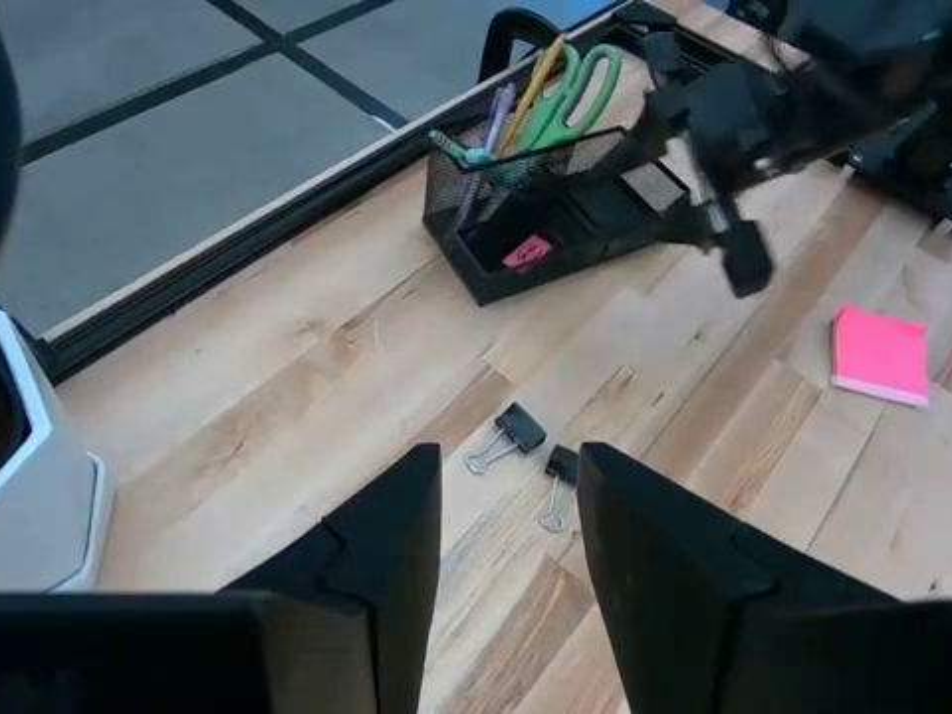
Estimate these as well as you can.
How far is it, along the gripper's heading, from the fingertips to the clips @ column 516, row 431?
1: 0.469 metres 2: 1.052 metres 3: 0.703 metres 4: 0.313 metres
4
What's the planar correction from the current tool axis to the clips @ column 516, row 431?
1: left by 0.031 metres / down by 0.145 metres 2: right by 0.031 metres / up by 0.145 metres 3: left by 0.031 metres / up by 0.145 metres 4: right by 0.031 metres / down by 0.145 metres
4
